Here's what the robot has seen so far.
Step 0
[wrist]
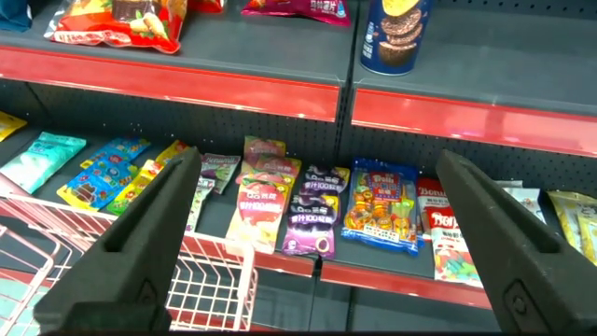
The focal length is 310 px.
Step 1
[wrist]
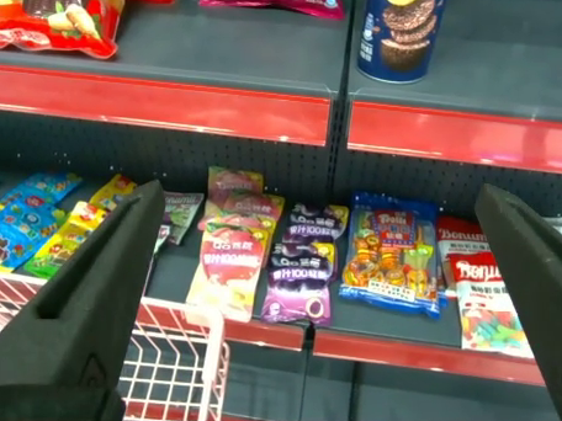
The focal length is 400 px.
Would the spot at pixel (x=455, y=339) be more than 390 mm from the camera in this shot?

yes

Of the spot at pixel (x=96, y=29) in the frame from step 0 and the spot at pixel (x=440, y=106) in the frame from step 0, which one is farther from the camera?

The spot at pixel (x=96, y=29) in the frame from step 0, by depth.

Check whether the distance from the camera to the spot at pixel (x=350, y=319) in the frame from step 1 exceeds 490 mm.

yes

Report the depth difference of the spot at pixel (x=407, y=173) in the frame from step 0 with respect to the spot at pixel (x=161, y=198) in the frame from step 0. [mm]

About 655 mm further away.

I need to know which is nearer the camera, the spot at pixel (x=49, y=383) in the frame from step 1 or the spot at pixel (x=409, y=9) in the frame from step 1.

The nearer one is the spot at pixel (x=49, y=383) in the frame from step 1.

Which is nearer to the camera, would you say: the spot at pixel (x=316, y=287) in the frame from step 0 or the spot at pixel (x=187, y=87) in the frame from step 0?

That's the spot at pixel (x=187, y=87) in the frame from step 0.

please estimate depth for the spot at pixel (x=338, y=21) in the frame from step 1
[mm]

That's 446 mm.

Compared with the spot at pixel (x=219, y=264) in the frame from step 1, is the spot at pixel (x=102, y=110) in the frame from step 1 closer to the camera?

yes

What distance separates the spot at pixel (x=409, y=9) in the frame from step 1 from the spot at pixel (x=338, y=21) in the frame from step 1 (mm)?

Looks like 155 mm.

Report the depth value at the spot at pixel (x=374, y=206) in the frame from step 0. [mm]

Roughly 686 mm from the viewpoint.

